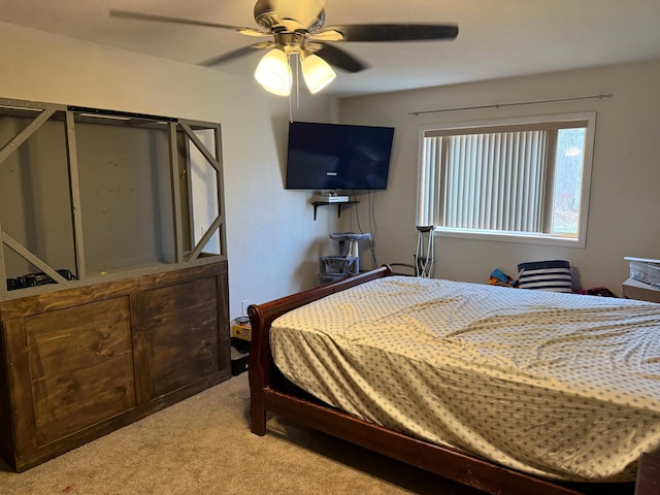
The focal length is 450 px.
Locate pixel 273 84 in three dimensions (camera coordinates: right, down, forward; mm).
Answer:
(-258, -750, 2068)

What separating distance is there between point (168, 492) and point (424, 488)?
3.93 ft

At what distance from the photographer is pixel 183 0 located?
212cm

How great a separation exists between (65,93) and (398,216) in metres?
3.14

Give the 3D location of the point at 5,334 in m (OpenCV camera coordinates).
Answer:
(-1.53, 0.41, 2.12)

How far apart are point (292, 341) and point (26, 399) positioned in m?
1.33

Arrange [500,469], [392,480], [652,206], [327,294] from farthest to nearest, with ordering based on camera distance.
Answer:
[652,206]
[327,294]
[392,480]
[500,469]

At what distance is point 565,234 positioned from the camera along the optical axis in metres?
3.92

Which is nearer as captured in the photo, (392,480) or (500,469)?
(500,469)

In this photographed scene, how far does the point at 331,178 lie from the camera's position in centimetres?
443

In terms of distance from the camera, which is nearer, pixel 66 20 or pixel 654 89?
pixel 66 20

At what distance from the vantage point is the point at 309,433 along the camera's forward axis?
2590 mm

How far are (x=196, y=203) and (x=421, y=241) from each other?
2.25m

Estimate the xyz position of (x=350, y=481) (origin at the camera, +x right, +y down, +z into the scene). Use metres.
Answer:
(0.10, 1.13, 2.18)

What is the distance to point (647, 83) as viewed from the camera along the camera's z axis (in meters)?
3.41

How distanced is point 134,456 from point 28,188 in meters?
1.63

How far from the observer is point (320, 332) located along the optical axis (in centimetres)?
225

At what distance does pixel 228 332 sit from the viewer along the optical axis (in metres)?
3.28

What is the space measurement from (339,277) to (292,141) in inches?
53.0

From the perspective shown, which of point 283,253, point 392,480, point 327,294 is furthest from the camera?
point 283,253

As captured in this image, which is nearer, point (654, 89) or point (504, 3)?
point (504, 3)

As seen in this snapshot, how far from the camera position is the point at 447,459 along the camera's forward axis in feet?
6.23

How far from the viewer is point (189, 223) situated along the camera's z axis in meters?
3.48
